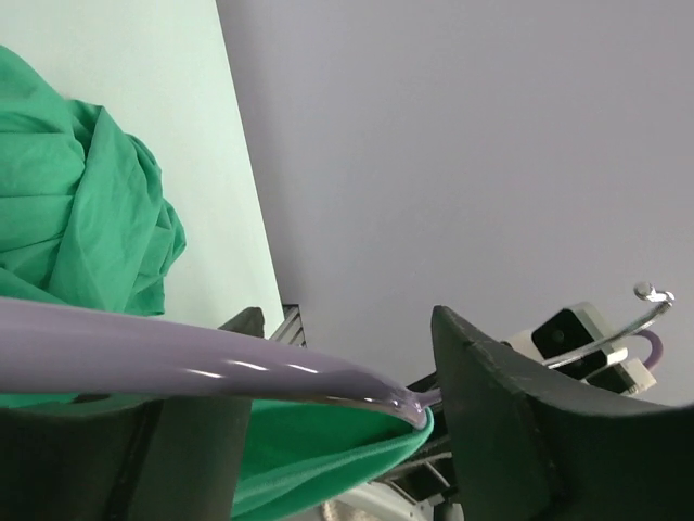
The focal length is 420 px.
1. Any idea how far the spot at pixel (319,99) is from the spot at pixel (36,141)?
A: 23 centimetres B: 45 centimetres C: 89 centimetres
B: 45 centimetres
2. Any idea how far the spot at pixel (589,369) is from the spot at pixel (163,80)?
A: 87 centimetres B: 50 centimetres
B: 50 centimetres
3. Any idea how far the spot at pixel (92,187) is from the spot at pixel (537,479)?
A: 8 centimetres B: 4 centimetres C: 16 centimetres D: 32 centimetres
D: 32 centimetres
4. Which is further off, the spot at pixel (163,80) or the spot at pixel (537,479)?
A: the spot at pixel (537,479) B: the spot at pixel (163,80)
B: the spot at pixel (163,80)
5. For my depth test, please say which of the spot at pixel (547,115) and the spot at pixel (589,369) is the farther object.
A: the spot at pixel (589,369) B: the spot at pixel (547,115)
B: the spot at pixel (547,115)
